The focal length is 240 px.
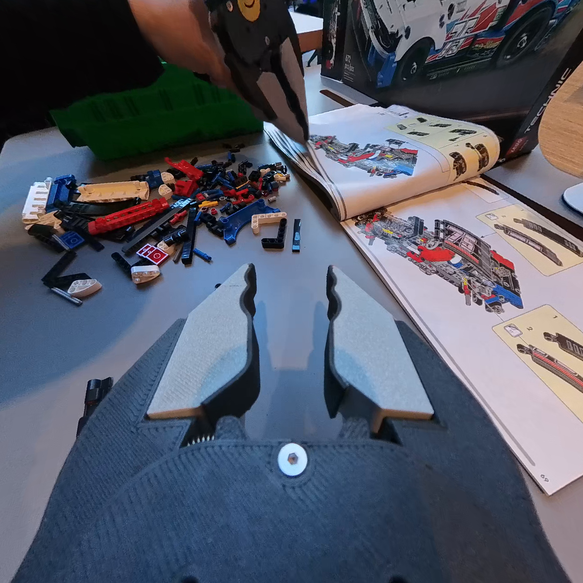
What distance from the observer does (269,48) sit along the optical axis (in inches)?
9.88

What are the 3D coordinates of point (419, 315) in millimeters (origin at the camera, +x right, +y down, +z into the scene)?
(105, 19, 199)

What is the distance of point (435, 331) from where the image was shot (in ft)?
0.626

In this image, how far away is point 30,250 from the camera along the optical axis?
0.903ft

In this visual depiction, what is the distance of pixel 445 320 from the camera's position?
19.6 cm

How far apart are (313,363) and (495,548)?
148 millimetres

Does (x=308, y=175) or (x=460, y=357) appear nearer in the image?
(x=460, y=357)

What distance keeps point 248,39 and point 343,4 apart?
379 mm

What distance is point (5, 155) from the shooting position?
0.415 meters

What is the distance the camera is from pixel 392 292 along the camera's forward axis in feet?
0.709

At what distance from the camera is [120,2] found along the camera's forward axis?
22.5cm

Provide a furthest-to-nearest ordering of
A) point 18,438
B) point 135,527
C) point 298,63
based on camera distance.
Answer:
point 298,63 → point 18,438 → point 135,527

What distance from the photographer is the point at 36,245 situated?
28.1 centimetres

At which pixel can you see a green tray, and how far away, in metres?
(151, 120), 0.354 metres

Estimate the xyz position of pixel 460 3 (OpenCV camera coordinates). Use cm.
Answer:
(20.3, -34.6, 29.4)

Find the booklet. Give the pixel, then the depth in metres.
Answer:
[388, 189], 0.260 metres

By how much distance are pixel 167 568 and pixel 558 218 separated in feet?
1.282

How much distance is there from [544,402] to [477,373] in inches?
1.54

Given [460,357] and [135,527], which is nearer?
[135,527]
